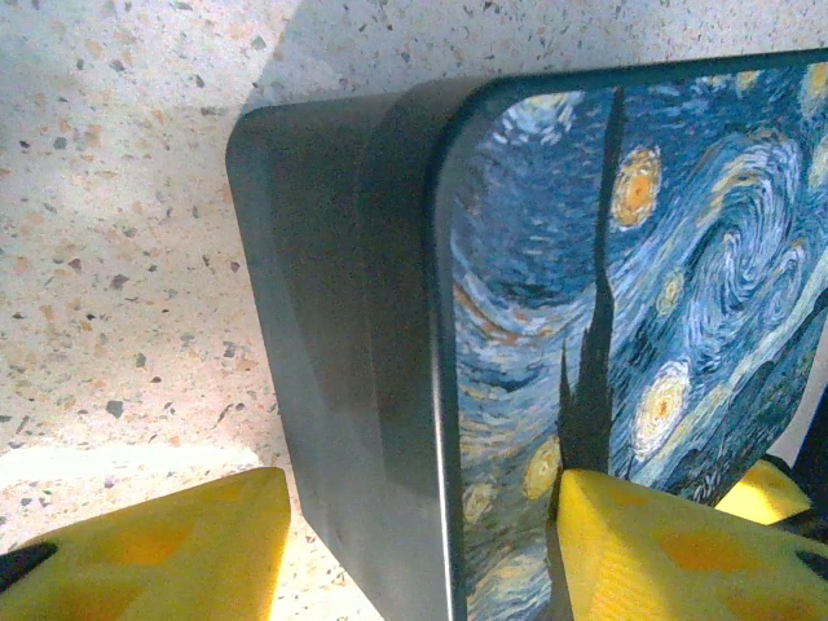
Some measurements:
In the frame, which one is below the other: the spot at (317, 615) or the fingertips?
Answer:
the spot at (317, 615)
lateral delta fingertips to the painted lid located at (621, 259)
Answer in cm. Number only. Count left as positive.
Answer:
-3.1
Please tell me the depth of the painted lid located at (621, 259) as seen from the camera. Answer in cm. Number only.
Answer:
7.8
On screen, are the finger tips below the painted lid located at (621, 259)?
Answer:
yes
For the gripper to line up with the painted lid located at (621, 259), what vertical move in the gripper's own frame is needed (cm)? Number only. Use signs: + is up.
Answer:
4.4
